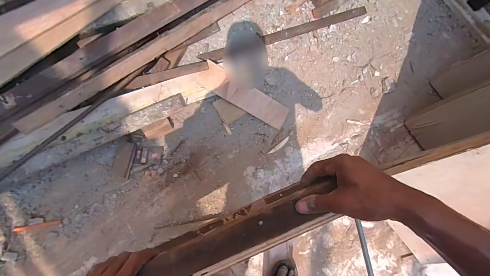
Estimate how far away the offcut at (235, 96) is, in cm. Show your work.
Endpoints: (201, 71), (285, 120)
Actual size ≈ 40.9 cm
Size in pixels = √((285 - 201)² + (120 - 71)²) = 97 px
Focal length ≈ 240 px
Distance = focal length · actual size / size in pixels = 240 · 40.9 / 97 = 101.2 cm
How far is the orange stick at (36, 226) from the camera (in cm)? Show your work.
Endpoints: (12, 230), (60, 222)
Actual size ≈ 17.7 cm
Size in pixels = √((60 - 12)² + (230 - 222)²) = 49 px
Distance = focal length · actual size / size in pixels = 240 · 17.7 / 49 = 86.7 cm
